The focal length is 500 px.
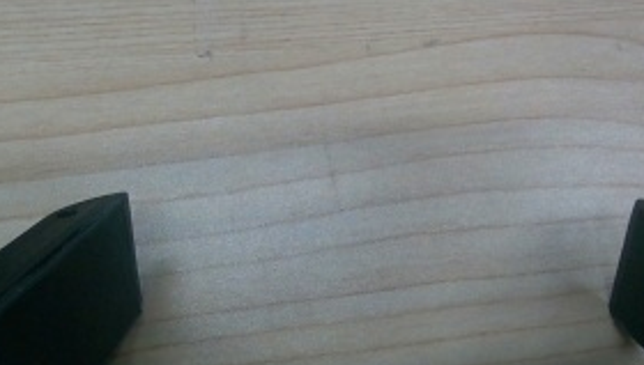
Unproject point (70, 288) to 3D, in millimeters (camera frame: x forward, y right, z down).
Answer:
(68, -34, 14)

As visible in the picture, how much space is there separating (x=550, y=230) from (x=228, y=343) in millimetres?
71

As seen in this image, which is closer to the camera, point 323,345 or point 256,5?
point 323,345

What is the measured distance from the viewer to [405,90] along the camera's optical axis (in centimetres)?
12.2

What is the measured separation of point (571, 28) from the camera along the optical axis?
0.130m

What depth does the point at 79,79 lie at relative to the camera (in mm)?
124

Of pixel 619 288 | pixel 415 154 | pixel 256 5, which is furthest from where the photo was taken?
pixel 256 5

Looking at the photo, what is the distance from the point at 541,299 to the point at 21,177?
0.115m

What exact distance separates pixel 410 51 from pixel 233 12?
4.7 cm

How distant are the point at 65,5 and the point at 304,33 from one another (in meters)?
0.065

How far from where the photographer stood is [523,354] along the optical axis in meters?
0.094

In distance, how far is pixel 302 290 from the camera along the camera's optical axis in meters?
0.100

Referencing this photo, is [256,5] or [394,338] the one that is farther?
[256,5]

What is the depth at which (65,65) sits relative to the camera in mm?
126

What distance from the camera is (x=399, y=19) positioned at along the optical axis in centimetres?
13.2

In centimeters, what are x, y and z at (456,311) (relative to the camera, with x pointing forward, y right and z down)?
(9.8, 2.7, 2.6)

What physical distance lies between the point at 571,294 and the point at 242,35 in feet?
0.322

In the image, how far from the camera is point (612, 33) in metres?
0.129

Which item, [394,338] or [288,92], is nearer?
[394,338]

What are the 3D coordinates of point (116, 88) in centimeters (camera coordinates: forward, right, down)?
(12.3, -5.0, -2.3)

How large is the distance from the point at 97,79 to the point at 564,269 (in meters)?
0.116

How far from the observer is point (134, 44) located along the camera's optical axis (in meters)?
0.129

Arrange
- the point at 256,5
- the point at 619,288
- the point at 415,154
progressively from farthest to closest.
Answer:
1. the point at 256,5
2. the point at 415,154
3. the point at 619,288
